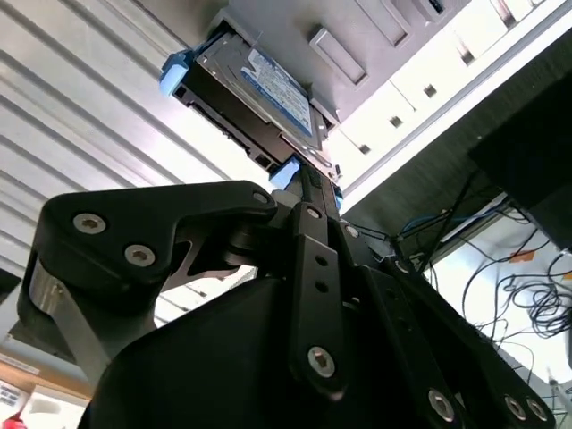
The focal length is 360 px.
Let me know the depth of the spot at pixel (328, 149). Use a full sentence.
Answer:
In camera coordinates, the spot at pixel (328, 149) has a depth of 9.2 in.
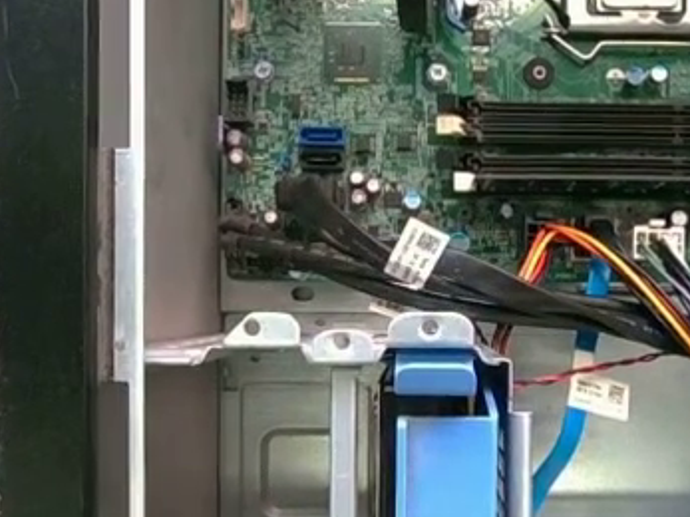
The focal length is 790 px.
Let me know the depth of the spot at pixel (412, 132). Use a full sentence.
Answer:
In camera coordinates, the spot at pixel (412, 132) has a depth of 11.9 in.
